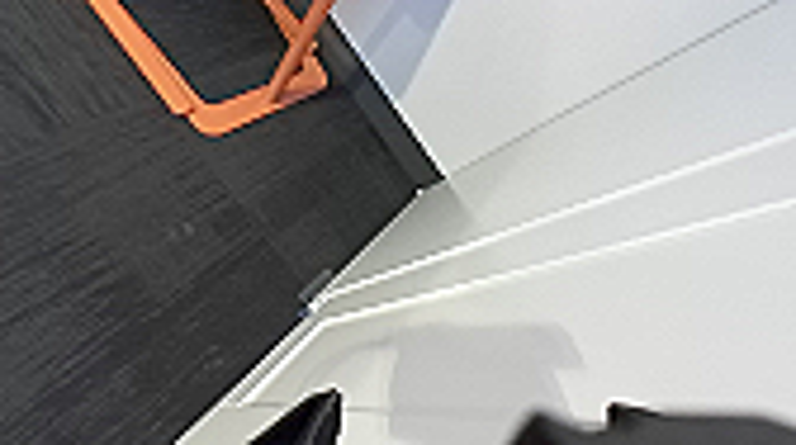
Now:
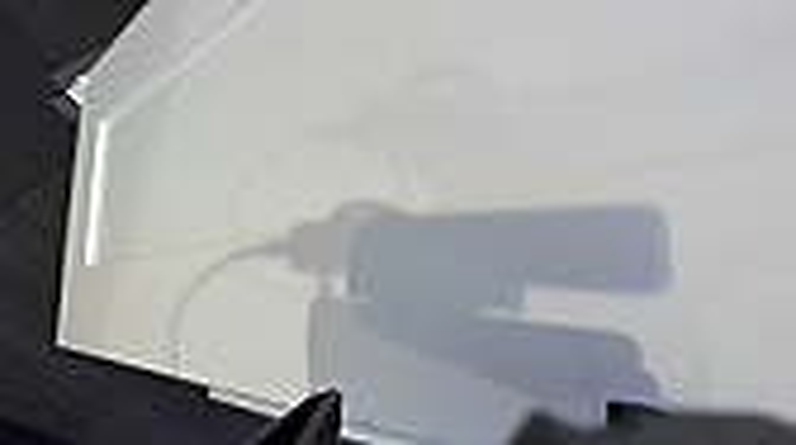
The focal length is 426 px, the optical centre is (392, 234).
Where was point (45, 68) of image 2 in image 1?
[297, 287]
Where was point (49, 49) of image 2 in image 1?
[301, 273]
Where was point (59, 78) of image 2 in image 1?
[303, 296]
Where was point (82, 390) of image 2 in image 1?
out of view
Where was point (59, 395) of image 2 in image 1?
out of view
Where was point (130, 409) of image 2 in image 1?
out of view
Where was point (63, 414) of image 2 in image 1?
out of view
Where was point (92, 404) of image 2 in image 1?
out of view
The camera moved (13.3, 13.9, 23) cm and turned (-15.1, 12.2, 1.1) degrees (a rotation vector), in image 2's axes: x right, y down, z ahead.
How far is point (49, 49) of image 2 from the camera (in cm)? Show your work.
Match in image 1: (301, 273)
Lens distortion: small
Without the rotation = (301, 273) rotated by (15.1, -12.2, -1.1) degrees = (198, 161)
Parallax in x = 198 - 49 = 149 px
Pixels from centre = 198 - 392 = -194 px
Depth = (focal length * move right - pixels from centre * move ahead) / parallax = (426 * 13.3 - (-194) * 23) / 149 = (5665.8 - (-4462)) / 149 = 10127.8 / 149 = 68.0 cm
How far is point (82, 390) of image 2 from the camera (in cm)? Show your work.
Match in image 1: out of view, so can't triangulate
Depth by eye: about 65.6 cm
